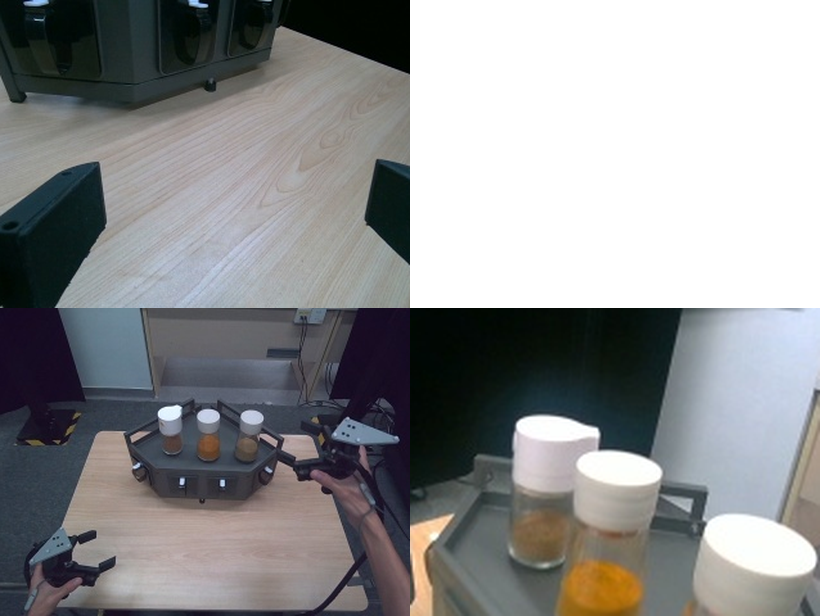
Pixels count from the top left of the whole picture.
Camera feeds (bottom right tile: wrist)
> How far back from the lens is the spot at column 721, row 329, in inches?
75.5 in, roughly.
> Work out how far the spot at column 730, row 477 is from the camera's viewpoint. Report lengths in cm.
Roughly 202.5 cm from the viewpoint.
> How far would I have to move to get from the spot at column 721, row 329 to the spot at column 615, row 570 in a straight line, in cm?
I get 175.5 cm.
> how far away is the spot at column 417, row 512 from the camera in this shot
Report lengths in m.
The depth is 1.951 m.
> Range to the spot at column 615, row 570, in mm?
The depth is 318 mm.
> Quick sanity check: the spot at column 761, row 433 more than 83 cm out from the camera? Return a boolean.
True
